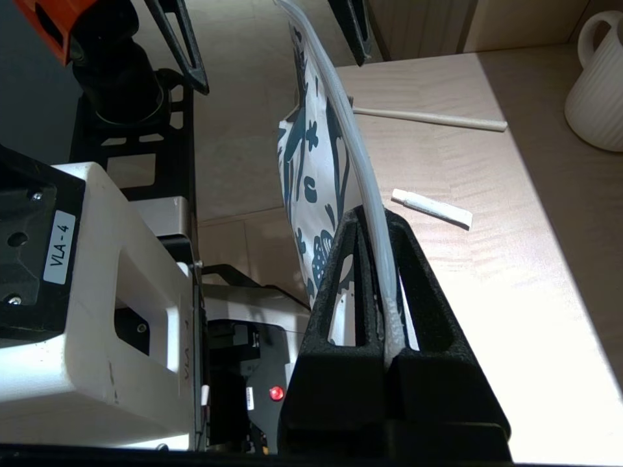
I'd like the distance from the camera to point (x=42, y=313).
207 millimeters
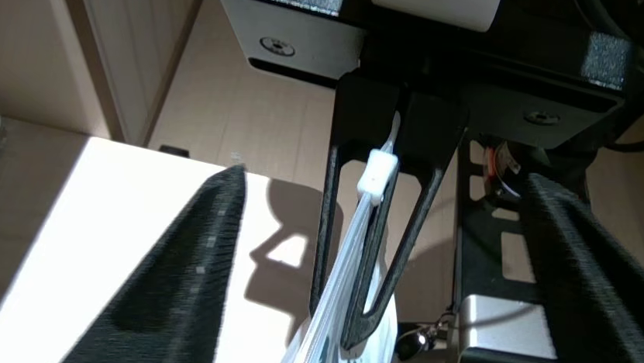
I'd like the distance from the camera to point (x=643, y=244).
1288 millimeters
